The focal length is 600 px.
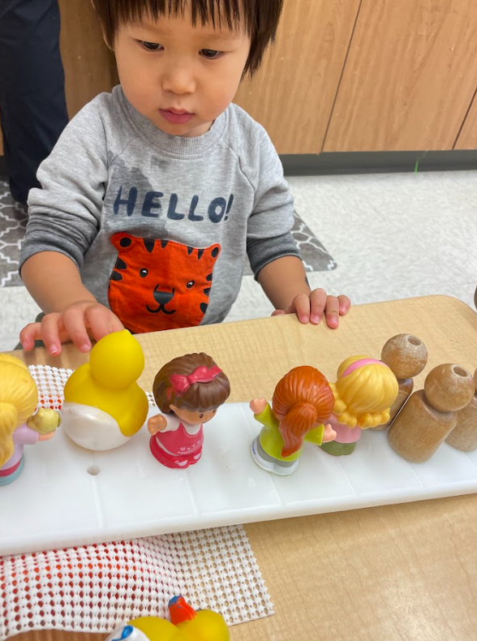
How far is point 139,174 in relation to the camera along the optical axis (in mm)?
728

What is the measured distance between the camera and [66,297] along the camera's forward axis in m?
0.64

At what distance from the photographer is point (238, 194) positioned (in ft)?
2.60

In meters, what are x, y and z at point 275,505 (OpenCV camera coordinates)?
(0.03, 0.14, 0.45)

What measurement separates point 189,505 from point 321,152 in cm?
182

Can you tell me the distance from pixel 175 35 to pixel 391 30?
5.10ft

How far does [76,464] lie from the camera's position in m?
0.43

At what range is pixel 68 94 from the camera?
1728 millimetres

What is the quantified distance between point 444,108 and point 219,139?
1.61 metres

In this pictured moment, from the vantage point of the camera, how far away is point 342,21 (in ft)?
5.79

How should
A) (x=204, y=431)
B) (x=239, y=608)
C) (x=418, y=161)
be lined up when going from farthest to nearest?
(x=418, y=161) > (x=204, y=431) > (x=239, y=608)

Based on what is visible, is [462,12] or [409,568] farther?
[462,12]

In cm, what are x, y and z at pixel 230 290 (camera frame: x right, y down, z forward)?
(-1, -4, 87)

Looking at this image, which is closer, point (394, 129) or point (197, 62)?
point (197, 62)

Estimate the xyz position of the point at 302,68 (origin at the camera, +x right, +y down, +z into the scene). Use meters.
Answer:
(0.20, -0.78, 1.83)

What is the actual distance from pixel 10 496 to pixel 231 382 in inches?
9.1

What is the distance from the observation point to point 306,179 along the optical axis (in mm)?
2095

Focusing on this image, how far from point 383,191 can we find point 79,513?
1.90 meters

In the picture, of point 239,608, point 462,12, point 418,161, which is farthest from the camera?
point 418,161

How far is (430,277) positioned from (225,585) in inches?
56.4

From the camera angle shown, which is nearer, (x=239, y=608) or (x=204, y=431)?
(x=239, y=608)

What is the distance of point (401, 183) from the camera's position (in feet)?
7.13

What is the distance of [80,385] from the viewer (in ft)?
1.38
